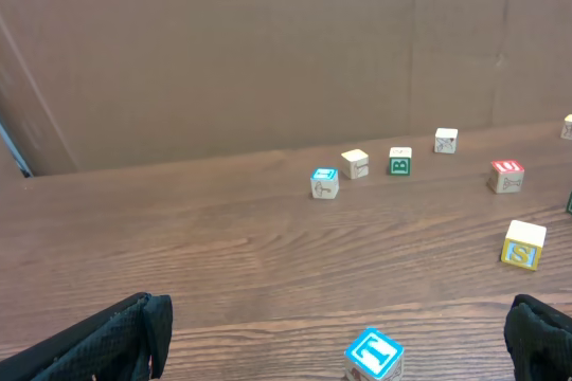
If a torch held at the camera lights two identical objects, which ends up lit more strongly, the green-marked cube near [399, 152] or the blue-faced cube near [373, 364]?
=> the blue-faced cube
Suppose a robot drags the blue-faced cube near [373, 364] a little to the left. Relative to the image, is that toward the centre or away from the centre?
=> toward the centre
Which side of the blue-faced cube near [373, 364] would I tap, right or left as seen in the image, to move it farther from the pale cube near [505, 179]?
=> right
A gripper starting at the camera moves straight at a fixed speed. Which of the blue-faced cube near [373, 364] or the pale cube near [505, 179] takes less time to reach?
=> the blue-faced cube
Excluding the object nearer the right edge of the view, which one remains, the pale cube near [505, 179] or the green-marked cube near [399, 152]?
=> the green-marked cube
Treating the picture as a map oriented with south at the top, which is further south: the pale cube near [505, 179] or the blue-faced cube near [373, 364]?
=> the pale cube
